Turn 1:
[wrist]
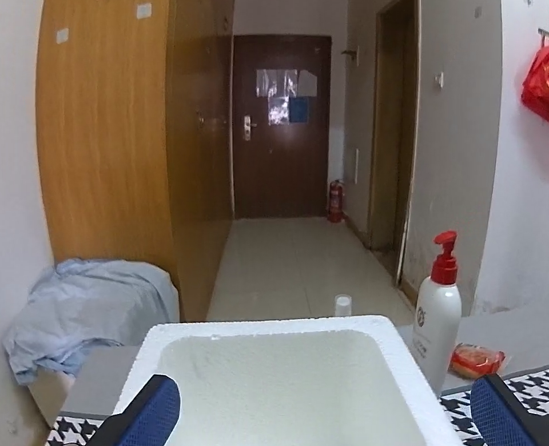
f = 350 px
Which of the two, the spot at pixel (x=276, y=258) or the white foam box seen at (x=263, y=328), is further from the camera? the spot at pixel (x=276, y=258)
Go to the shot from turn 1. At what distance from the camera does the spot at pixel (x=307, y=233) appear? Maybe 3.4 meters.
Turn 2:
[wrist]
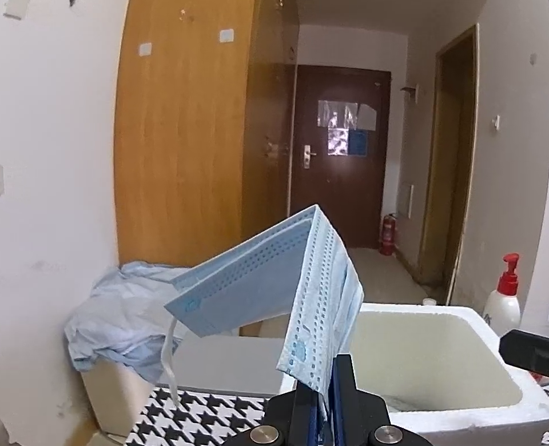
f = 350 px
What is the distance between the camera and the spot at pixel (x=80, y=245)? 1.2 meters.
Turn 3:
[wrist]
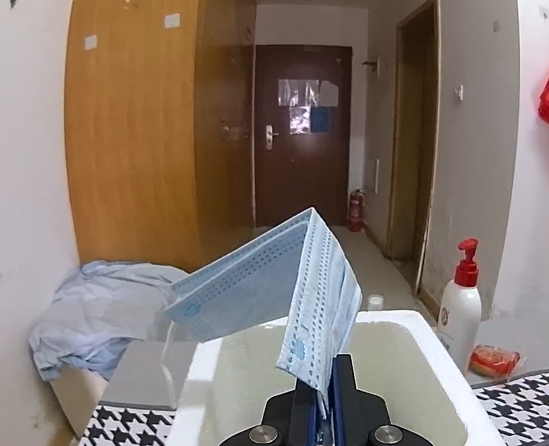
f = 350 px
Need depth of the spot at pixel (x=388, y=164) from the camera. 2.9 meters or so.
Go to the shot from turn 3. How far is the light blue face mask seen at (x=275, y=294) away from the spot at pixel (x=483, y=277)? Roughly 1.6 meters.
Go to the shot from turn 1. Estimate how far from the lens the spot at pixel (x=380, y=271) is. Estimated at 2.5 meters.
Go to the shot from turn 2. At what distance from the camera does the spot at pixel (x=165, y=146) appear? It's roughly 1.4 meters from the lens.
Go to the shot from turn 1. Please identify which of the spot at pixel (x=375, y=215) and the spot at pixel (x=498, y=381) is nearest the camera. Closer: the spot at pixel (x=498, y=381)
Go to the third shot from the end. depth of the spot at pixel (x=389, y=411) 0.2 meters from the camera.
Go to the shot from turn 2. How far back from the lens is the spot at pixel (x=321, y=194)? Depth: 3.9 meters.
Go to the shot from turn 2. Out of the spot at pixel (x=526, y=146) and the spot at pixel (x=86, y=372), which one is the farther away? Looks like the spot at pixel (x=526, y=146).
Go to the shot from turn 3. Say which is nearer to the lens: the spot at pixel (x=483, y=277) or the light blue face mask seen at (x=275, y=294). Closer: the light blue face mask seen at (x=275, y=294)
